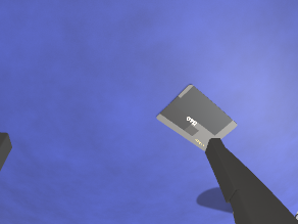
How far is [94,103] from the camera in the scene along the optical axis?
22.6 cm

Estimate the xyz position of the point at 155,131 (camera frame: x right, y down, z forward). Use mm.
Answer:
(8, 22, 251)

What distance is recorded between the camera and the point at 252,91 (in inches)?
8.84

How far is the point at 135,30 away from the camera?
7.20 inches

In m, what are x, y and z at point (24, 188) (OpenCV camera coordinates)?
(-0.212, 0.139, 0.326)

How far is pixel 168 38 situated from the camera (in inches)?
7.42

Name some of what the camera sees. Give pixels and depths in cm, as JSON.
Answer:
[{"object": "card", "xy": [196, 118], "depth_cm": 24.1}]

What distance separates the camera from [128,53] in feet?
0.641

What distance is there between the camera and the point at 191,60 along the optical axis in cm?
20.2

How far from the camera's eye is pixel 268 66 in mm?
207

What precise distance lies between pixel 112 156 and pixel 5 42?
0.185 metres

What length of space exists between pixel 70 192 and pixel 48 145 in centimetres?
10.9

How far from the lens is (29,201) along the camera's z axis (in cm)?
35.4
